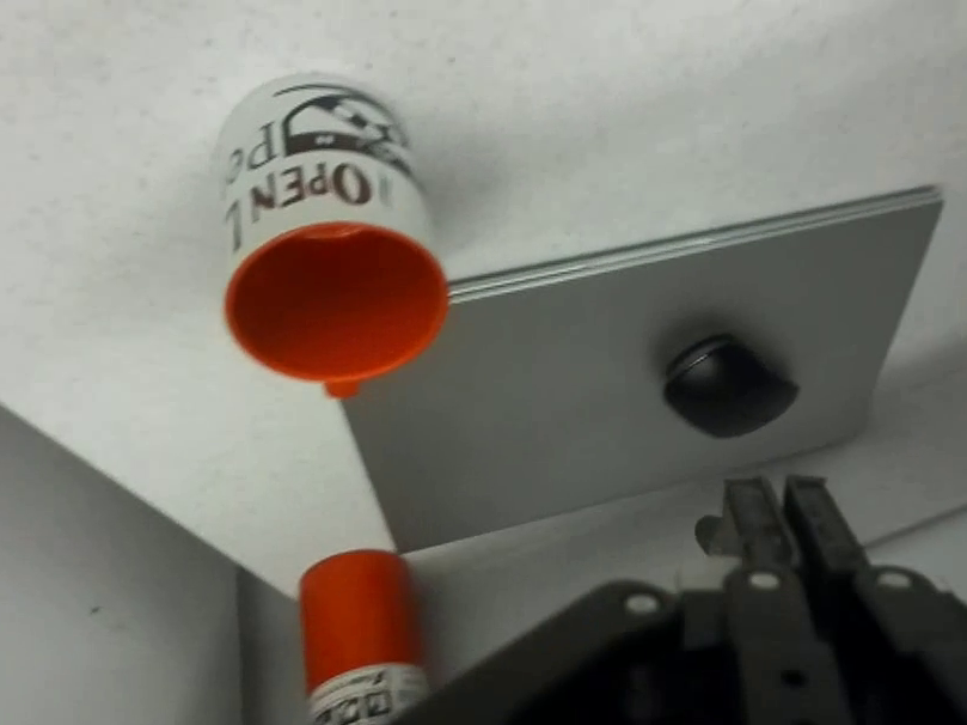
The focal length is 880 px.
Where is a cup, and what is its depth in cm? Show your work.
Location: (335, 288)
Opposite edges: (279, 79), (358, 383)
Size in pixels = sqrt((358 - 279)^2 + (383 - 79)^2) = 314 px
Real size: about 12.7 cm
Depth = focal length * real size / size in pixels = 880 * 12.7 / 314 = 35.6 cm
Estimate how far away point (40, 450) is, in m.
0.572
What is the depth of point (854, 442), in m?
0.676
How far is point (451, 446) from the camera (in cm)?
56.0
